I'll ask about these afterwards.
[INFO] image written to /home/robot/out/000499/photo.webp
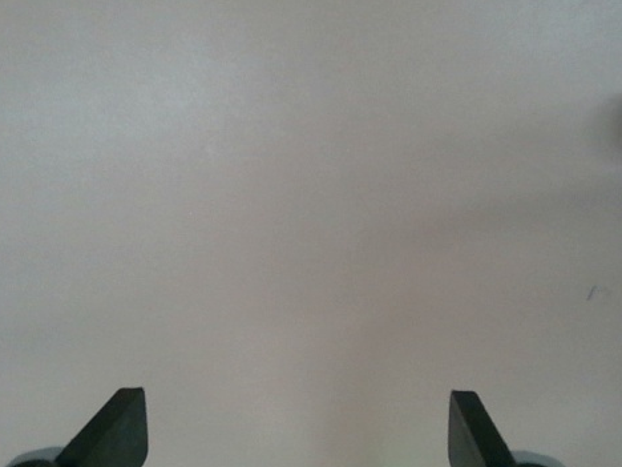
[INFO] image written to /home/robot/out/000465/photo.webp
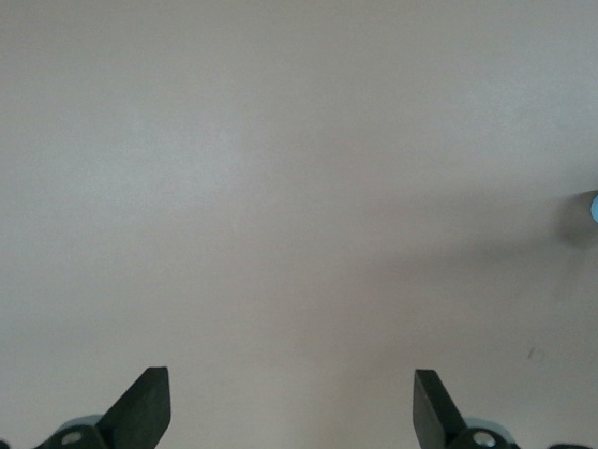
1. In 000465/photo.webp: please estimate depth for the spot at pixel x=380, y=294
24.3 inches, roughly.
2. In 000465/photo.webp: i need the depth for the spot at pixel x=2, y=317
It's about 25.5 inches away.
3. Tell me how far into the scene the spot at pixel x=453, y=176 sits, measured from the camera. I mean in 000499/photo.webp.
The camera is 23.5 inches from the spot at pixel x=453, y=176.
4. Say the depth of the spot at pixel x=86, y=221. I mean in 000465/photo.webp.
The depth is 24.6 inches.
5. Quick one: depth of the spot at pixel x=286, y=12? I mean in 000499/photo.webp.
Around 22.1 inches.
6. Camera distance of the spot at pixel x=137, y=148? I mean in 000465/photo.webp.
24.0 inches or so.
